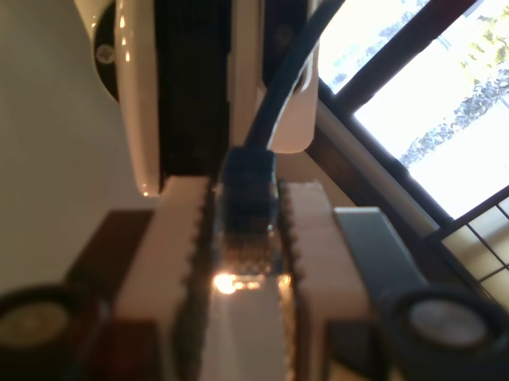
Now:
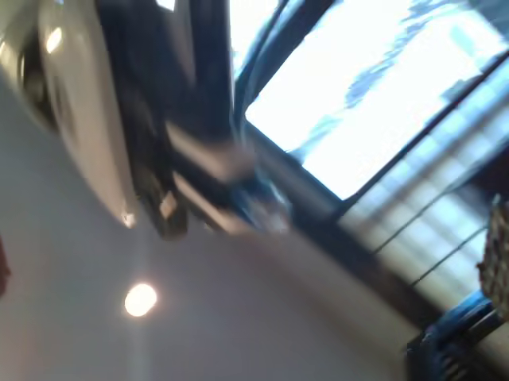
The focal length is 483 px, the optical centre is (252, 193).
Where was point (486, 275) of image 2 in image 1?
on the gripper
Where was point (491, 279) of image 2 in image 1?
on the gripper
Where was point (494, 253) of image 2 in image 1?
on the gripper
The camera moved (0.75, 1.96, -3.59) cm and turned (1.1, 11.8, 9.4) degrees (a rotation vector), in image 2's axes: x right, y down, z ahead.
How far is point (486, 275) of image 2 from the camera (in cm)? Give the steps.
Match in image 1: it moves with the camera, so can't triangulate
Depth: about 13.8 cm
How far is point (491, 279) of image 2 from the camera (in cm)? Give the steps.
Match in image 1: it moves with the camera, so can't triangulate
Depth: about 13.2 cm
